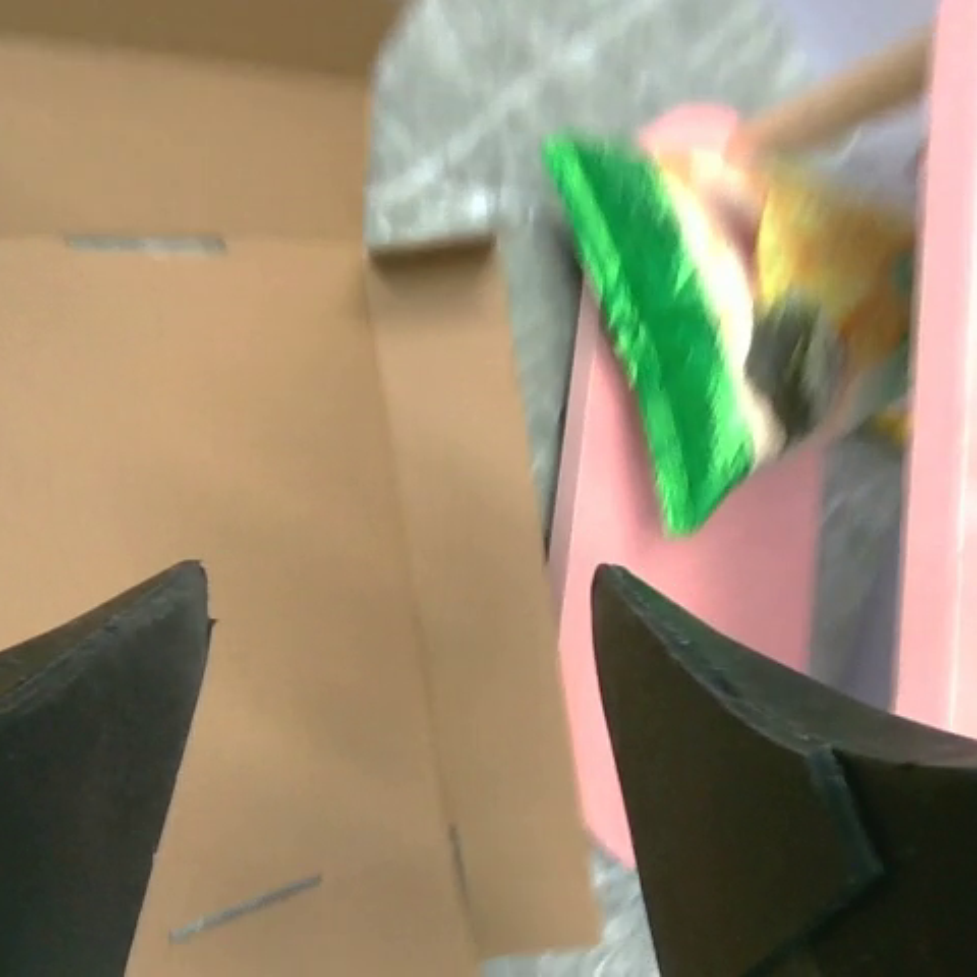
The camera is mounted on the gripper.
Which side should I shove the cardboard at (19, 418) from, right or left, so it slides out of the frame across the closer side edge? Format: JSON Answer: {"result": "right"}
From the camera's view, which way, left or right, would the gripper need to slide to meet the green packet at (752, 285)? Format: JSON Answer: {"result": "right"}
